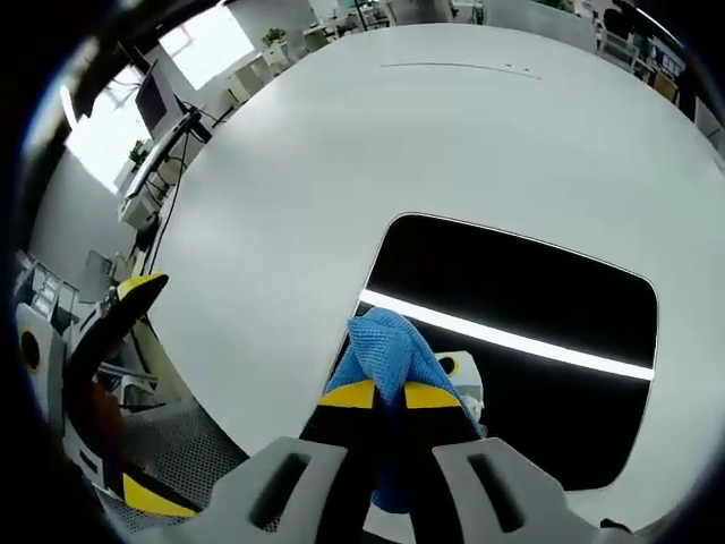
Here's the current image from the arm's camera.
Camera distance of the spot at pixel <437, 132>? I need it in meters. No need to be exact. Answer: approximately 0.21 m
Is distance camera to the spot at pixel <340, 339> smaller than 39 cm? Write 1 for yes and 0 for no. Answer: 1
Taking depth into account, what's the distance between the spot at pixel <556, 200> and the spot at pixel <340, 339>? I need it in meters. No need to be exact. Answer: approximately 0.21 m
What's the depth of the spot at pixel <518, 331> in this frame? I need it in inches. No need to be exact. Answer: approximately 5 in
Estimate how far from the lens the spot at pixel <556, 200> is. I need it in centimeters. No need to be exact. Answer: approximately 15 cm
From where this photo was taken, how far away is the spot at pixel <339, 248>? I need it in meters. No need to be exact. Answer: approximately 0.19 m
